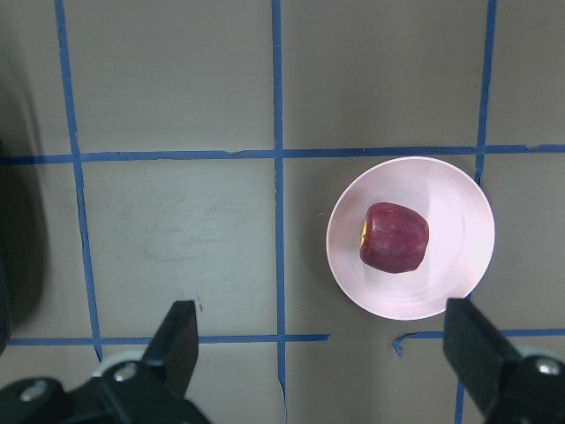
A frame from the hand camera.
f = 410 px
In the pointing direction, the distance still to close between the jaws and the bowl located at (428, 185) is 343 millimetres.
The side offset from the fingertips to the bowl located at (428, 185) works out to 146 millimetres right.
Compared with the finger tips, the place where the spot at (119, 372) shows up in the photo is lower.
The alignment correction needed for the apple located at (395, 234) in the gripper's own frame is 93 millimetres right and 43 millimetres down.
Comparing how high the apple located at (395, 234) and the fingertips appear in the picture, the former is higher.
